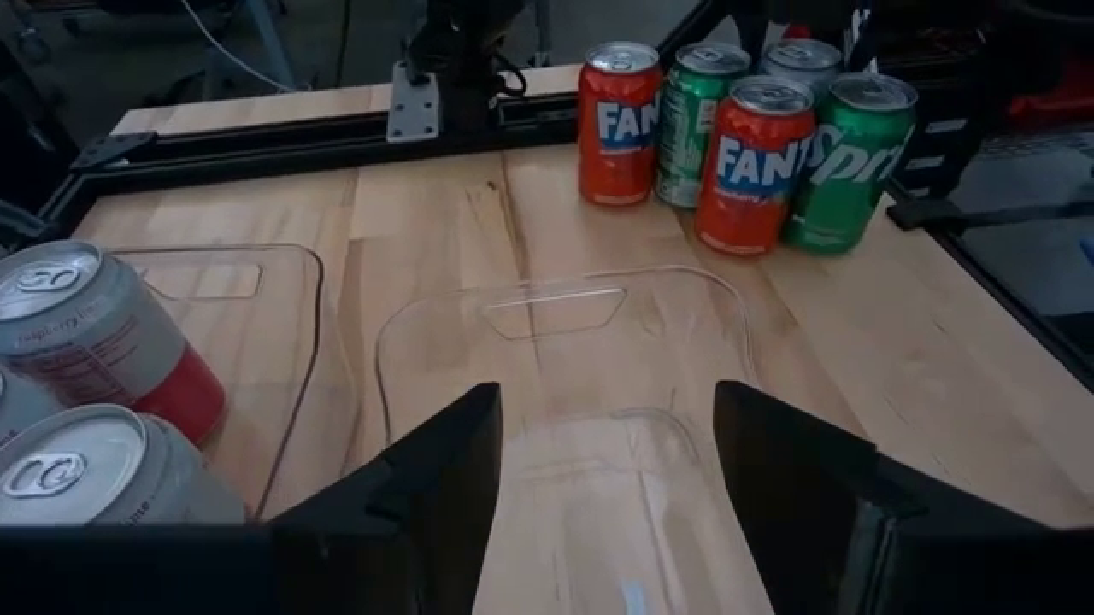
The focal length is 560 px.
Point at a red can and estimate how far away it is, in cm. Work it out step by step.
Location: (621, 70)
Endpoints: (620, 43), (620, 204)
Apparent size = 204 - 43 = 161 px
Actual size ≈ 12.4 cm
Distance from the camera = focal length · actual size / apparent size = 560 · 12.4 / 161 = 43.1 cm
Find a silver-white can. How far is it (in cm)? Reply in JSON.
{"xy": [99, 468], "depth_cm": 18.8}
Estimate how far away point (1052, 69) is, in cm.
58.0
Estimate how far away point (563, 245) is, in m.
0.455
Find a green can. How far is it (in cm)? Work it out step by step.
Location: (867, 110)
Endpoints: (821, 251), (879, 76)
Apparent size = √((879 - 821)² + (251 - 76)²) = 184 px
Actual size ≈ 12.5 cm
Distance from the camera = focal length · actual size / apparent size = 560 · 12.5 / 184 = 38.0 cm
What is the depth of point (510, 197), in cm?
50.3
